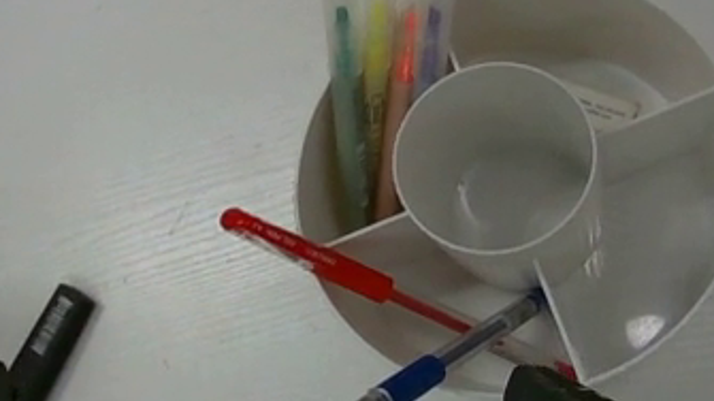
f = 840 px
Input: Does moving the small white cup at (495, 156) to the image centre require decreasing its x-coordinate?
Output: yes
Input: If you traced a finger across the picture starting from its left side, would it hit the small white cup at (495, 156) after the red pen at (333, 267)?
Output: yes
